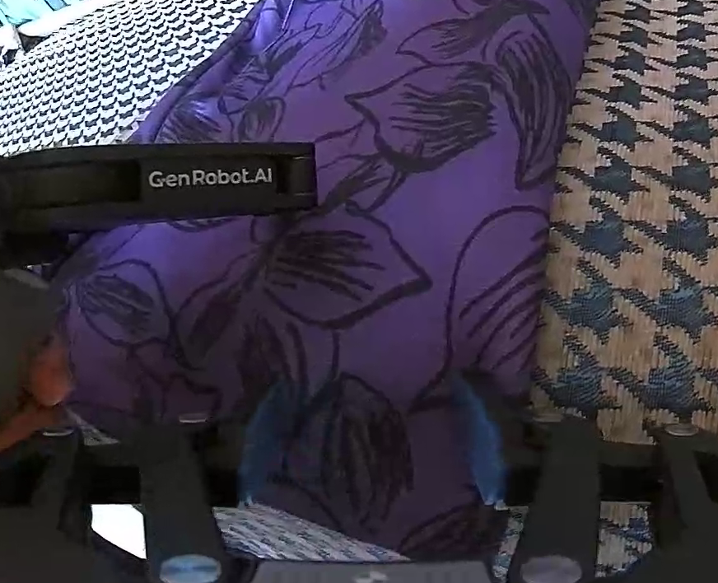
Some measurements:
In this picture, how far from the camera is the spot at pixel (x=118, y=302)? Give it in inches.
9 inches.

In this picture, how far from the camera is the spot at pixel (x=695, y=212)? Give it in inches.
6 inches.

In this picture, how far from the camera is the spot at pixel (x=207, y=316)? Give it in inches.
8 inches.

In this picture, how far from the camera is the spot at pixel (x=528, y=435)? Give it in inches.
4 inches.

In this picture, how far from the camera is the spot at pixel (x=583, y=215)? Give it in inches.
7 inches.

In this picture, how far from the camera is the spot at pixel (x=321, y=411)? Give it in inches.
6 inches.

